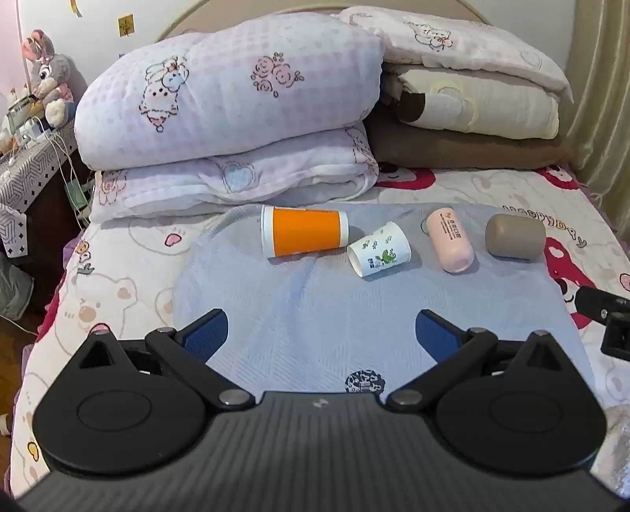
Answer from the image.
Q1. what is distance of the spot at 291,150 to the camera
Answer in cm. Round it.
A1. 53 centimeters.

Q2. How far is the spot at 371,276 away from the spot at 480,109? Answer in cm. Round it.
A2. 47 centimeters.

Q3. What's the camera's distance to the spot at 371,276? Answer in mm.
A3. 455 millimeters.

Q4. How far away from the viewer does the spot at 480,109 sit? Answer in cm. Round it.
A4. 55 centimeters.

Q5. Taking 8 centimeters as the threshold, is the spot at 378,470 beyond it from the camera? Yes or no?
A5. No.

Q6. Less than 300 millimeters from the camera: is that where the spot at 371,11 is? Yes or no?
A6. No.

